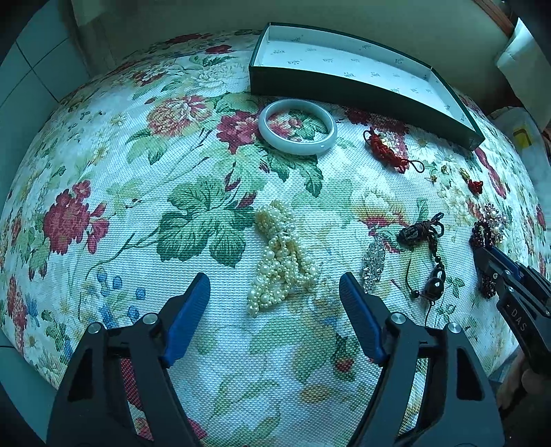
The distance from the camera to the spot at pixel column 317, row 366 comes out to 10.8 centimeters.
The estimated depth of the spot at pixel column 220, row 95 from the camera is 19.2 centimeters.
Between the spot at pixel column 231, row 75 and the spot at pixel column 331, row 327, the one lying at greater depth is the spot at pixel column 231, row 75.
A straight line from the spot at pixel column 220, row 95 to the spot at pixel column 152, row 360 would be 22.9 centimeters long.
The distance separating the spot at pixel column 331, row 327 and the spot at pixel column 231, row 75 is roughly 27.7 centimeters.
